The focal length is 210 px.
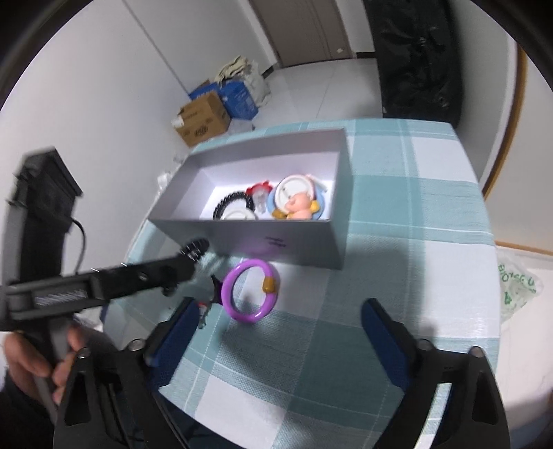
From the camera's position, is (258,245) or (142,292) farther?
(142,292)

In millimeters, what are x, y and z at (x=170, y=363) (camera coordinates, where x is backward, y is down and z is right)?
(-69, 51, -46)

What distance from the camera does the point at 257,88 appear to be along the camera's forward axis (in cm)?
125.0

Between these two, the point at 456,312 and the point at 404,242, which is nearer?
the point at 456,312

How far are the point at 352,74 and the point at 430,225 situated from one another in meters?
1.808

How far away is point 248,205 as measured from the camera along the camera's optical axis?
0.720 ft

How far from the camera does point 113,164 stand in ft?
2.442

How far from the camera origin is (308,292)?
15.8cm

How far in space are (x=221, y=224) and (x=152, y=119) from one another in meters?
1.179

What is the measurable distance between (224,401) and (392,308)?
146mm

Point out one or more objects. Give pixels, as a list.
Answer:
- stiff purple bangle (251, 292)

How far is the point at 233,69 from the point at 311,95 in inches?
22.13

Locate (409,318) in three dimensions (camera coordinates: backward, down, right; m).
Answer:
(-0.120, 0.054, 0.087)

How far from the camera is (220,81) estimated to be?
107.4cm

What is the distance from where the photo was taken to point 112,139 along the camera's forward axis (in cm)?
70.1

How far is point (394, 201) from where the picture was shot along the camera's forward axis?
17.0cm

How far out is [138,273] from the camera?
0.105 m

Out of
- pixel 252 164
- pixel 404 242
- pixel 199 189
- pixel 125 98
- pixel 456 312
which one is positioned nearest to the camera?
pixel 456 312
